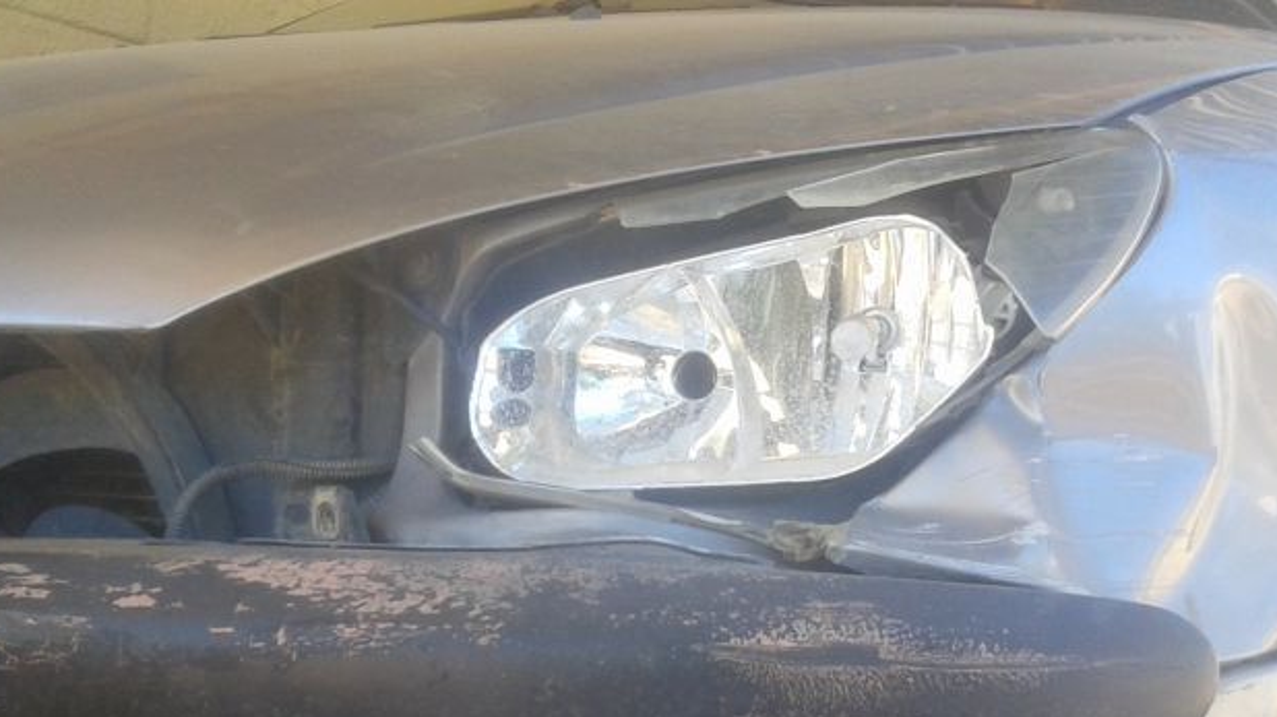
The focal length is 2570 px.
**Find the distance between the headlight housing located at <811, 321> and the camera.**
~1.62 m

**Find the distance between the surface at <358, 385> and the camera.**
~1.70 m

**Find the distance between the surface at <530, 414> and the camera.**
~1.63 m

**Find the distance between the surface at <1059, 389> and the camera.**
~1.56 m

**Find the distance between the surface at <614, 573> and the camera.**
~1.51 m

